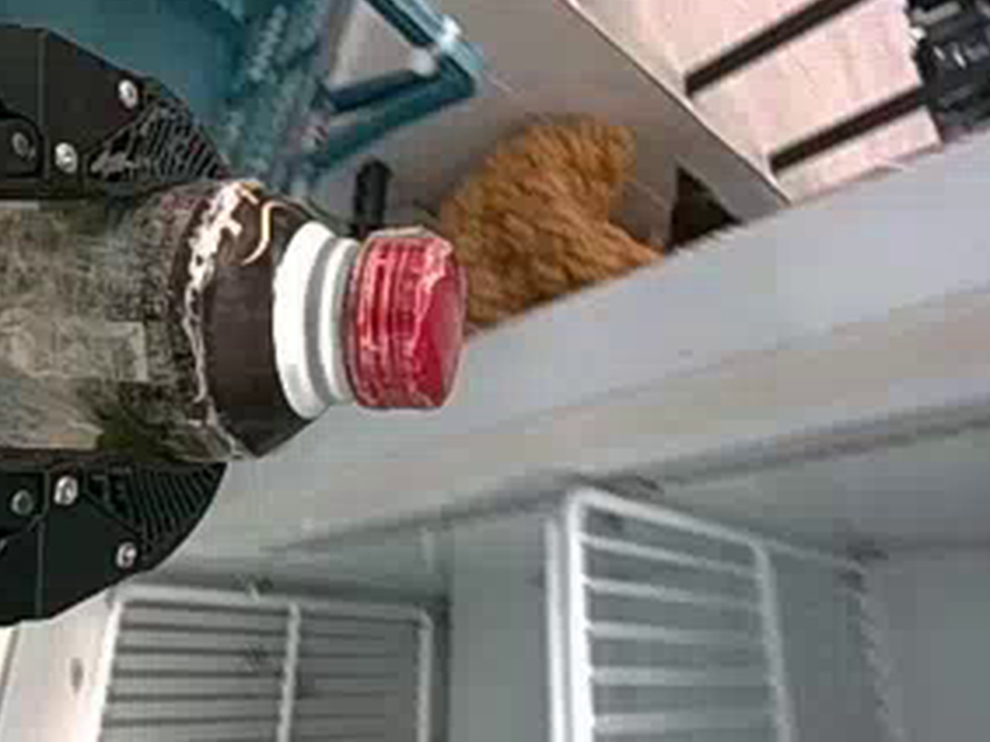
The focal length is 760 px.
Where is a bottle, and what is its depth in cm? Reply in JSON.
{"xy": [159, 323], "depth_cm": 14.0}
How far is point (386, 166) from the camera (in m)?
1.29
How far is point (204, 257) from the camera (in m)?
0.14
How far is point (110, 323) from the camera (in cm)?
14.3
